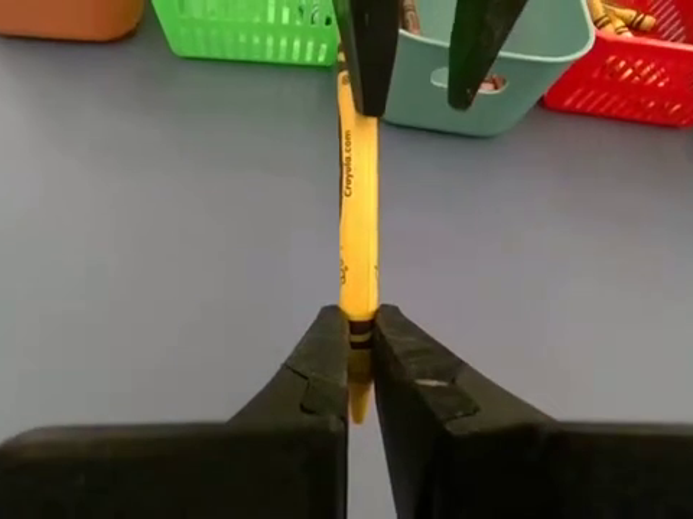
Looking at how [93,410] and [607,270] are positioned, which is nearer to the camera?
[93,410]

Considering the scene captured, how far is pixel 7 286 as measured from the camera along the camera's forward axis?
0.175 metres

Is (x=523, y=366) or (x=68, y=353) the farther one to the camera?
(x=523, y=366)

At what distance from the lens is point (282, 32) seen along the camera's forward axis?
0.231 m

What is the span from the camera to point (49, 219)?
0.191 metres

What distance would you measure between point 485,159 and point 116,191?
183 millimetres

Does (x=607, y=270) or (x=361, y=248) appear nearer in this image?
(x=361, y=248)

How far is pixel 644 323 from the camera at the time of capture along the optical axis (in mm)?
218

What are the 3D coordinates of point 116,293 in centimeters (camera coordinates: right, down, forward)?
(-9.2, 1.3, 18.1)

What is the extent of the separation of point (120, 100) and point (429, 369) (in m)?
0.221

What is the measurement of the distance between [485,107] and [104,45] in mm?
201

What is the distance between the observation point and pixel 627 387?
20.1 cm

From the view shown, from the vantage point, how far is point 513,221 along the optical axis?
0.234 meters

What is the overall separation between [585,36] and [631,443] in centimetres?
22.6

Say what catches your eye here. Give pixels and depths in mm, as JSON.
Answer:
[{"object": "yellow crayon", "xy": [354, 202], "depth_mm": 102}, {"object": "blue table mat", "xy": [71, 216], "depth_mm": 194}]

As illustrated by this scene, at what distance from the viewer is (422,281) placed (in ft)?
0.683

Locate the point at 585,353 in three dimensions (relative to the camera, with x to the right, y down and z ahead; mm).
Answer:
(100, 40, 205)

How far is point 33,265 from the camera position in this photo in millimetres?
181
